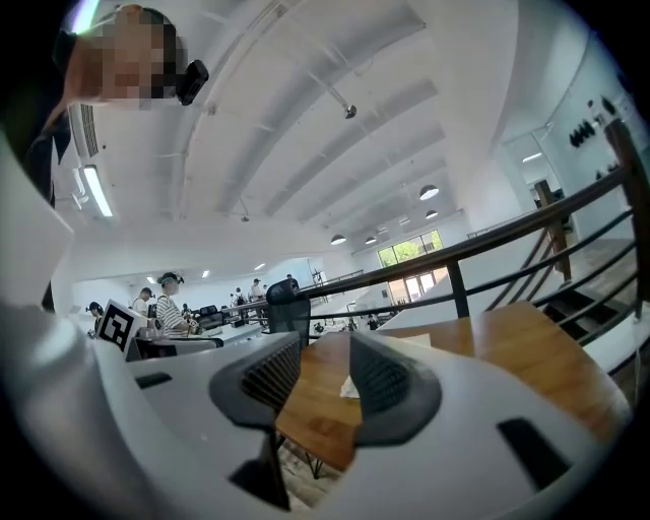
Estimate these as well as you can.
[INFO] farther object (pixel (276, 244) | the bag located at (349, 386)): pixel (276, 244)
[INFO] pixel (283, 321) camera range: 1.08 m
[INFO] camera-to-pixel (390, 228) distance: 5.83 m
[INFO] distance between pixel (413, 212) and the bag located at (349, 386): 6.34 m
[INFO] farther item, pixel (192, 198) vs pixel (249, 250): pixel (249, 250)
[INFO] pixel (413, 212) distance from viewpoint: 5.31 m
